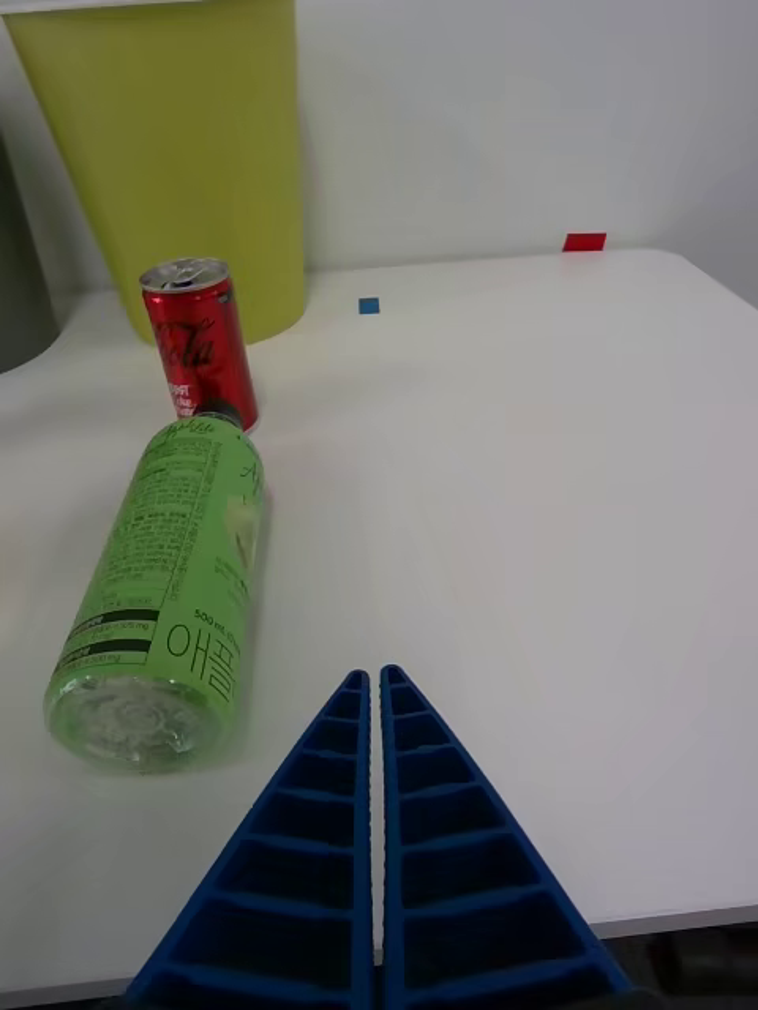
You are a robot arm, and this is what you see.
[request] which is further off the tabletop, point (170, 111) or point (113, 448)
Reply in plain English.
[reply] It's point (170, 111).
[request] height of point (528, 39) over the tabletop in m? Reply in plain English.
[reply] It's 0.188 meters up.
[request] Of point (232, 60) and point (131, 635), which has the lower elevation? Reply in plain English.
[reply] Point (131, 635) is lower.
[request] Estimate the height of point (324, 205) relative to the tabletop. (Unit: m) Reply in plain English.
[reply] It's 0.063 meters up.
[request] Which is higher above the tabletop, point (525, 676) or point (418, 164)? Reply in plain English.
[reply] It's point (418, 164).
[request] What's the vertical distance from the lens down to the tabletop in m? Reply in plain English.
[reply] It's 0.223 meters up.
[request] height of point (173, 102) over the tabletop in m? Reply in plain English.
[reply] Its height is 0.177 meters.
